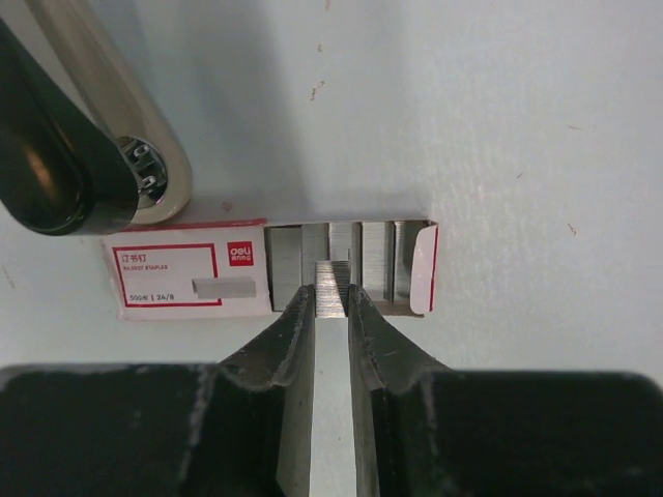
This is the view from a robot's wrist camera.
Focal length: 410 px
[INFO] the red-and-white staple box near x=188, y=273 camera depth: 16.3 cm
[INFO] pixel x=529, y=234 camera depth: 16.7 cm
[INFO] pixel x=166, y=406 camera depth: 3.2 cm
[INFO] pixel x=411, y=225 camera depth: 16.0 cm
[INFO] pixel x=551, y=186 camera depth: 16.1 cm
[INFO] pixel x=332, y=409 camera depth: 19.3 cm
